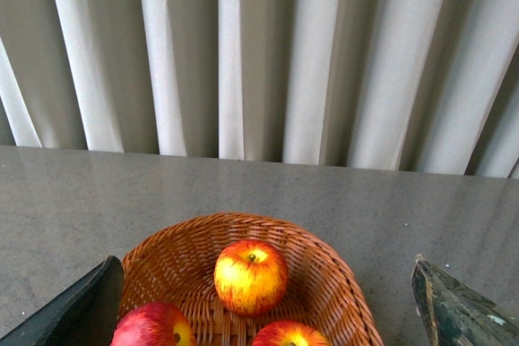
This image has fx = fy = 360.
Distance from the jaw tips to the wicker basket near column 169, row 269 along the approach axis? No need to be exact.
Looks like 23 cm.
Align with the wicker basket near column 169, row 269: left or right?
Left, that's it.
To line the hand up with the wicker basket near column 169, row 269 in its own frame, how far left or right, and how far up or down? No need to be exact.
Move 8 cm left and 20 cm down.
